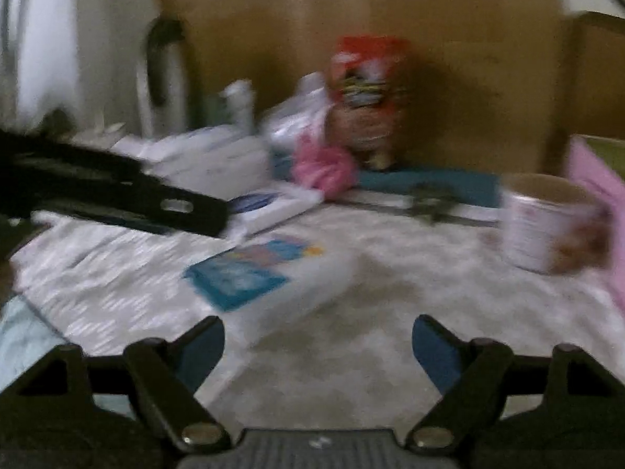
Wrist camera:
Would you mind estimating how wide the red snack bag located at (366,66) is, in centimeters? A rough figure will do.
It's about 10 centimeters across.

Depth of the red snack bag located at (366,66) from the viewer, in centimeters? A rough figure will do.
It's about 48 centimeters away.

